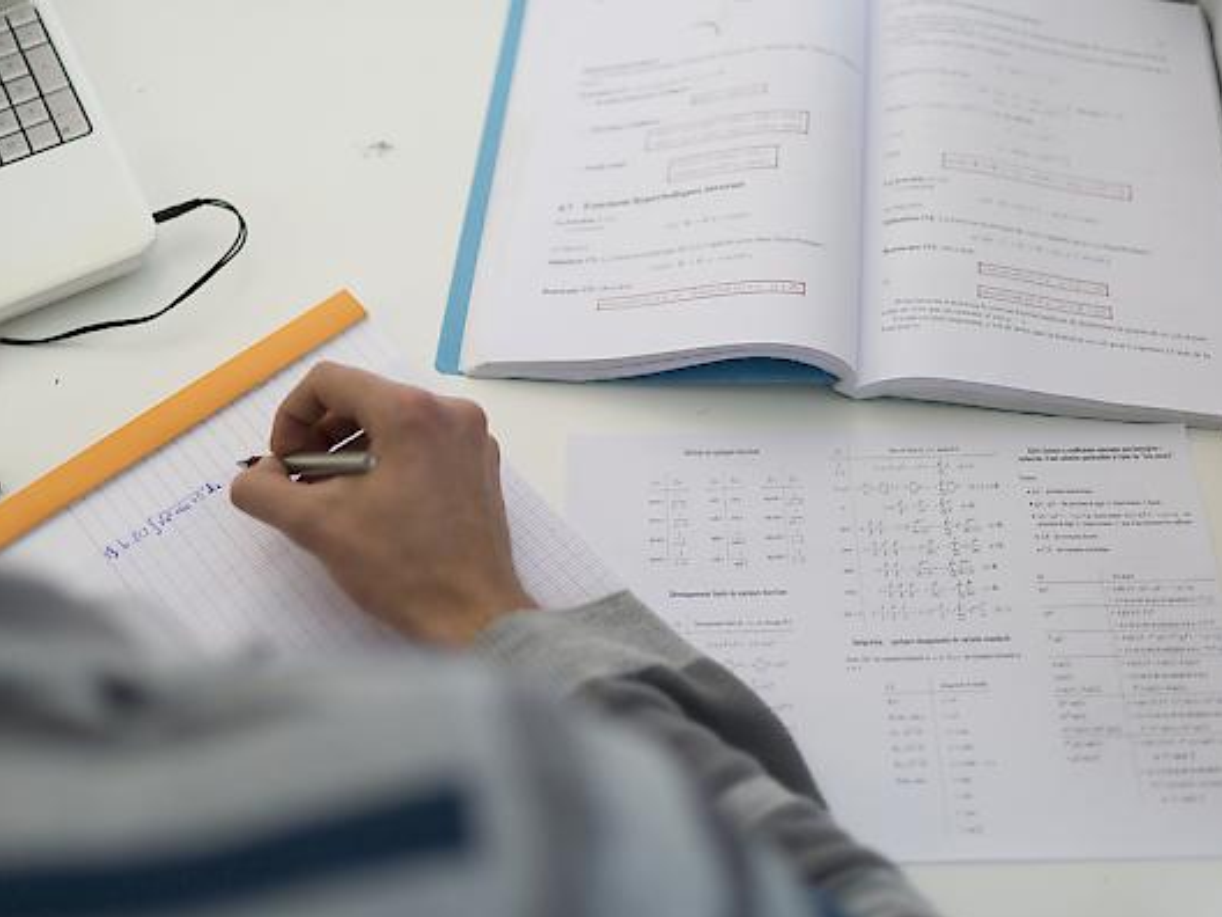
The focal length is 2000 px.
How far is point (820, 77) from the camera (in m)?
1.00
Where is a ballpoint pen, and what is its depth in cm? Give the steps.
Pixel: (322, 464)
Edges: (239, 464), (378, 464)
Apparent size = 378 − 239 = 139 px
Real size ≈ 6.0 cm
Depth = focal length × real size / apparent size = 2000 × 6.0 / 139 = 86.3 cm
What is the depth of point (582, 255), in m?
0.97
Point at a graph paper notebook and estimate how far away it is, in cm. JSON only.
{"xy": [211, 545], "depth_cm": 88.7}
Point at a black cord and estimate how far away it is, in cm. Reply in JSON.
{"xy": [172, 304], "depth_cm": 97.0}
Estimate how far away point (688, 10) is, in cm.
104.5
